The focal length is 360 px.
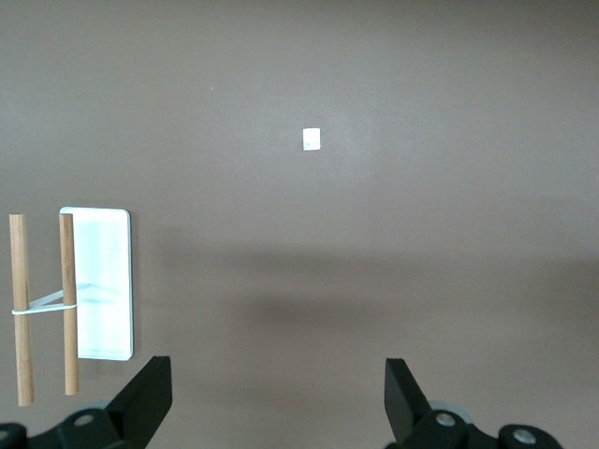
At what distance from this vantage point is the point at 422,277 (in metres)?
0.541

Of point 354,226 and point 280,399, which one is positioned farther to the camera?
point 280,399

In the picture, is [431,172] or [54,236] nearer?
[431,172]

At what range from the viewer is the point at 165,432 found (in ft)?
1.946

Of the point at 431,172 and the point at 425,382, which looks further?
the point at 425,382

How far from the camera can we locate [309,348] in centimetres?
56.3

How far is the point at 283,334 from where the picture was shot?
0.562 metres

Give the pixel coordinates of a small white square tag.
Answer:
[311, 138]

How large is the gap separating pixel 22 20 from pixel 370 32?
50.1 cm

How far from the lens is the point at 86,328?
1.873 ft

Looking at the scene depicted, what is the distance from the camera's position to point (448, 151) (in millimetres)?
518

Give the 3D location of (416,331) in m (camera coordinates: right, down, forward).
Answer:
(0.175, 0.157, 0.552)

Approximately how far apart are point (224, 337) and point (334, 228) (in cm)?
24.2

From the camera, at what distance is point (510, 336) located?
0.546 meters

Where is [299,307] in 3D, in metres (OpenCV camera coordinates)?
(-0.004, 0.121, 0.556)

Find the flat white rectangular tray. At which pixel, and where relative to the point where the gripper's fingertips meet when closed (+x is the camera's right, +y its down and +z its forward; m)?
[103,282], offset (-0.299, 0.021, 0.396)

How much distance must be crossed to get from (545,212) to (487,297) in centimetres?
14.9

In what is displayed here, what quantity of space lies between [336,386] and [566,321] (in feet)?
1.185

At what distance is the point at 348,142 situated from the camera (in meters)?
0.523
